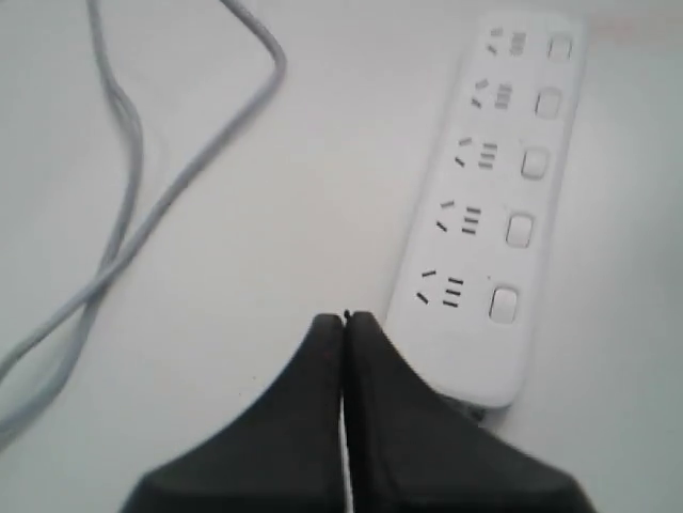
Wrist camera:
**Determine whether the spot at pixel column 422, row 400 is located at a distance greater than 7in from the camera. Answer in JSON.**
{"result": false}

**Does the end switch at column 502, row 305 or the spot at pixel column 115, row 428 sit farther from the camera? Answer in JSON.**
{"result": "spot at pixel column 115, row 428"}

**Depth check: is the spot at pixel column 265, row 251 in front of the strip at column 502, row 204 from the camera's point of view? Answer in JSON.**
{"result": false}

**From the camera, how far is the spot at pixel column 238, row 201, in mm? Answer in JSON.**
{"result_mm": 355}

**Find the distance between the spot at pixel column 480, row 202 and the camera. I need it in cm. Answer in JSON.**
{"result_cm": 29.1}

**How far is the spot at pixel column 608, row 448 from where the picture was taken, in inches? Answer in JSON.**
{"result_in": 10.0}

